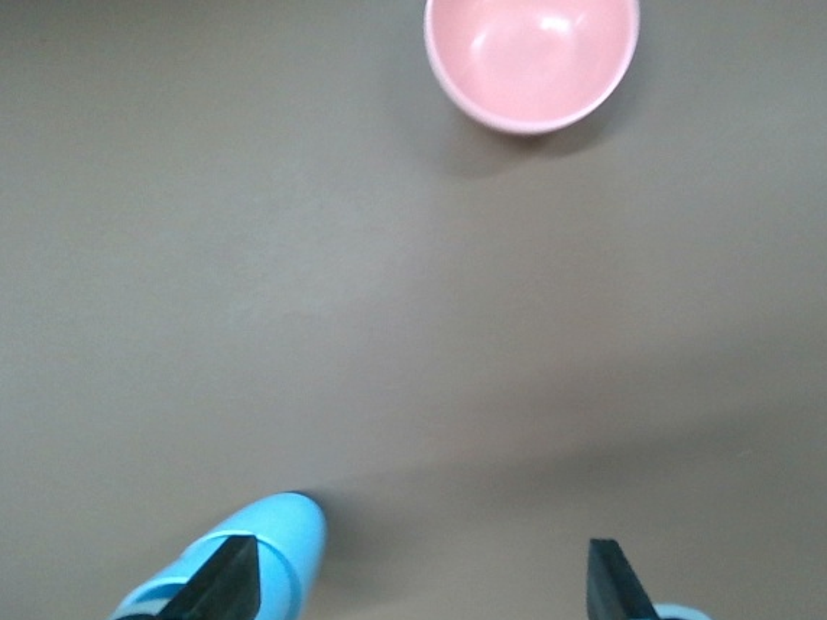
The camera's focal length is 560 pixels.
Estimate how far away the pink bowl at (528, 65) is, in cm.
36.0
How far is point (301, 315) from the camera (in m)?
0.428
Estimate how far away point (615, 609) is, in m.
0.120
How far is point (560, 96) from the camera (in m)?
0.391
